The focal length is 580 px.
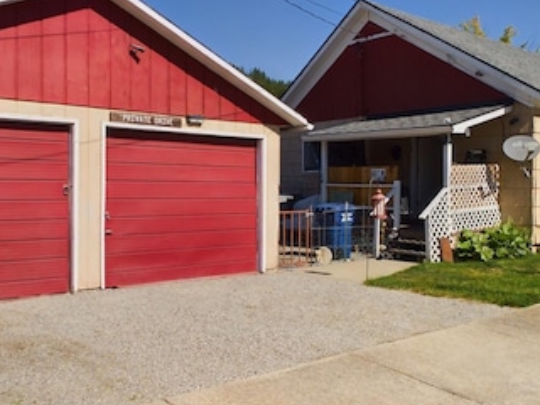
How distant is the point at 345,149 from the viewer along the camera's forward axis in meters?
15.5

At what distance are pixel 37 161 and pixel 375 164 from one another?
382 inches

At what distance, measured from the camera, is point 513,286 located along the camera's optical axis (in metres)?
8.96

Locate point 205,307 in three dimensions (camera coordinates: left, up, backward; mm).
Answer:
(822, -1300, -7116)

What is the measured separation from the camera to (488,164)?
43.0ft

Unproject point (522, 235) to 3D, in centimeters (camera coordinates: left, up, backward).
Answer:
(-507, -65, -1247)

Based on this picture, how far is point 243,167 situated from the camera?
9688mm

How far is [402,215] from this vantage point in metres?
14.1

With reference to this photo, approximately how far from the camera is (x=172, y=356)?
510 cm

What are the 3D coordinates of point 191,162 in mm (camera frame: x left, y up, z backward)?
(1256, 630, -8986)

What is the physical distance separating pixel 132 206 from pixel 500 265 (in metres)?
6.87

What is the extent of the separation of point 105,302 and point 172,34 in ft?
13.2

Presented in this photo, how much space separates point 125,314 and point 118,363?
5.85 feet

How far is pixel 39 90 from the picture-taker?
718 centimetres

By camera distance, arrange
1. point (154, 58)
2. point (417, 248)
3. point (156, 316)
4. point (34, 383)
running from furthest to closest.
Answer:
point (417, 248) → point (154, 58) → point (156, 316) → point (34, 383)

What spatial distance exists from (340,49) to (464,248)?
271 inches

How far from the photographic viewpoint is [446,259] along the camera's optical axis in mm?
11612

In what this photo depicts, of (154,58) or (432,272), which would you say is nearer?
(154,58)

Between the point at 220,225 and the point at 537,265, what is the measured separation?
5.89 meters

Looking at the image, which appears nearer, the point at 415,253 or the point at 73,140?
the point at 73,140

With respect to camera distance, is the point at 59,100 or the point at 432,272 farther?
the point at 432,272

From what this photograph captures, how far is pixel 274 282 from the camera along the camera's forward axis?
9.06 m

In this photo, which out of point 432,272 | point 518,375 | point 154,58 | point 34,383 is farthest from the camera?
point 432,272
